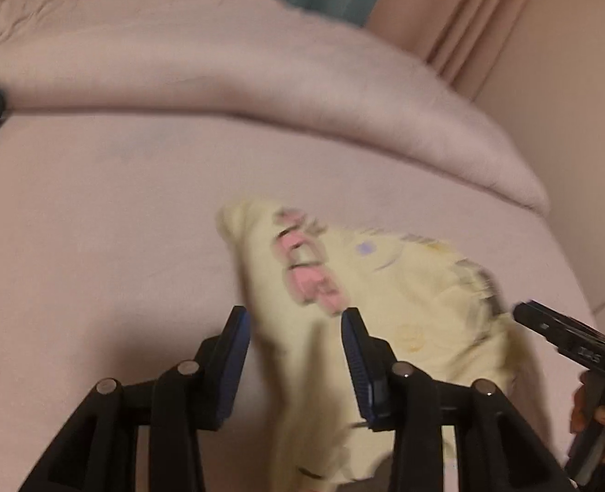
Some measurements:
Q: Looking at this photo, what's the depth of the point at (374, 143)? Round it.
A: About 0.41 metres.
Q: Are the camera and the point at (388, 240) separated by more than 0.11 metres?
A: Yes.
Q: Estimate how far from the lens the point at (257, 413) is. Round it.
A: About 0.15 metres.
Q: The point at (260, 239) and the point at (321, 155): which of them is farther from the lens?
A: The point at (321, 155).
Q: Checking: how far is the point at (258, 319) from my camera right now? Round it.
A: About 0.17 metres.
